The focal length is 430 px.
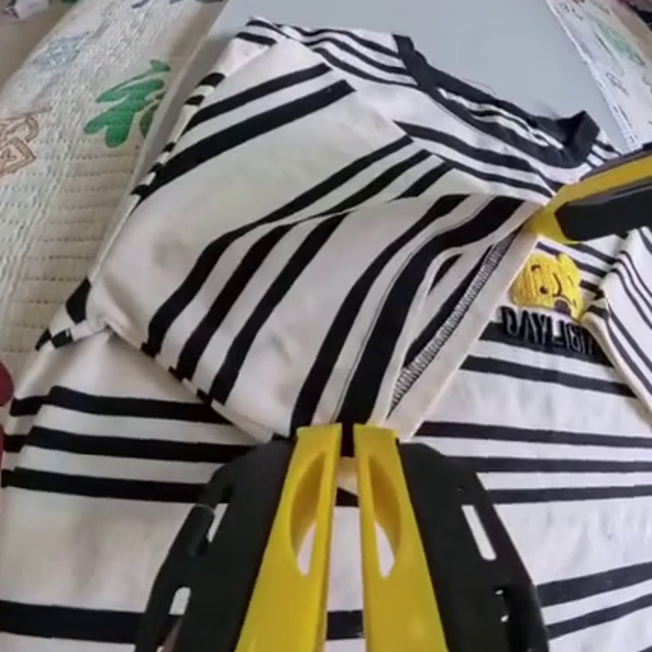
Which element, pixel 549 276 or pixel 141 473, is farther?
pixel 549 276

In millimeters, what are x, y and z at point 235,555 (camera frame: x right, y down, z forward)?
(-18, 44, 74)

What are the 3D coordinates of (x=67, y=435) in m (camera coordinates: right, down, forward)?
(-0.095, 0.036, 0.136)

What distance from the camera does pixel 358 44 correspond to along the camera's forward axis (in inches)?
10.59

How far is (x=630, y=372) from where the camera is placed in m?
0.22

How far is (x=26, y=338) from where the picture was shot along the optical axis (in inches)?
6.41

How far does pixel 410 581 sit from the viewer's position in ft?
0.22

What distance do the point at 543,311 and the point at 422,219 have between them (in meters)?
0.08

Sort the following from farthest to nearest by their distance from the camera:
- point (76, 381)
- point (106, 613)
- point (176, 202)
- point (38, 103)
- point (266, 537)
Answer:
1. point (38, 103)
2. point (176, 202)
3. point (76, 381)
4. point (106, 613)
5. point (266, 537)

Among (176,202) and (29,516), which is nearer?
(29,516)

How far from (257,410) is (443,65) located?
1.010 feet

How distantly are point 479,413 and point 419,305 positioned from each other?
0.06 metres

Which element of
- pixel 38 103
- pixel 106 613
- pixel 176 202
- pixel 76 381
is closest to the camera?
pixel 106 613

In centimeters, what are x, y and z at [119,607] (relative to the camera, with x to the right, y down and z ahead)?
(-7.4, 9.3, 11.6)

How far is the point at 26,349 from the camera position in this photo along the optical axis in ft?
0.53

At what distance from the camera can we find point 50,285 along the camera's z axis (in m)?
0.18

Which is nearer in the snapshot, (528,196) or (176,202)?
(176,202)

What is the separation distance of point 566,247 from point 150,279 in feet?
0.79

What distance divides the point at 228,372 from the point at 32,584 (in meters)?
0.11

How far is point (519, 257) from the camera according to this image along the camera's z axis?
21.9 centimetres

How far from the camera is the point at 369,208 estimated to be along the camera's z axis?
0.693ft

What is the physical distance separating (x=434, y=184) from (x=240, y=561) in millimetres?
220

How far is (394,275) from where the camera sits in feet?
0.65
